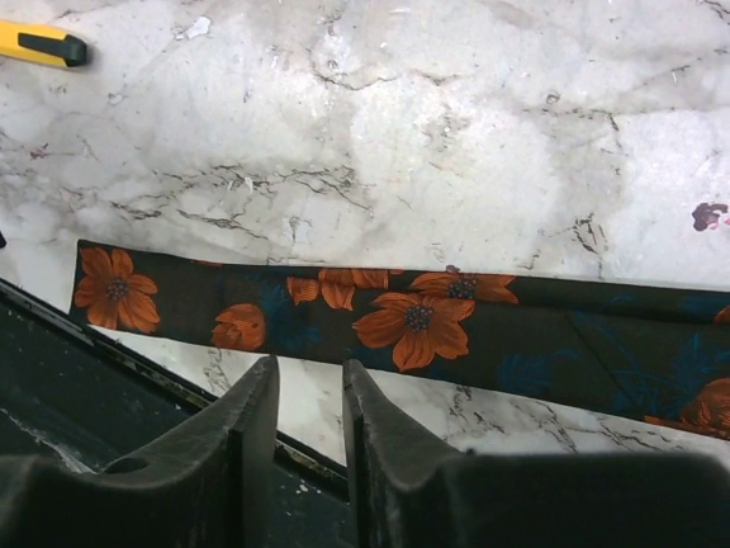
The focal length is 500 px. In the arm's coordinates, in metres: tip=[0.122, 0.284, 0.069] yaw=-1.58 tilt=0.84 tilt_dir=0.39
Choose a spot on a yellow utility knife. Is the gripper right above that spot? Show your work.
Yellow utility knife: at (47, 45)
Spot straight below the gripper: (366, 343)
Offset right in the image ≈ -0.149 m
Offset up in the image ≈ 0.134 m
Image right, in the arm's axes = (cos(yaw), sin(yaw)) = (cos(-1.58), sin(-1.58)) = (-0.009, -1.000)
Image up, in the arm's axes = (-sin(yaw), cos(yaw)) = (1.000, -0.009)
Move = offset right × image right + offset up × image up = -0.149 × (-0.009, -1.000) + 0.134 × (1.000, -0.009) = (0.135, 0.148) m
New position = tip + move = (0.122, 0.284) + (0.135, 0.148) = (0.257, 0.432) m
Distance to move = √(0.135² + 0.148²) = 0.200 m
Lined up (within 0.02 m)? 0.200 ≥ 0.02, so no
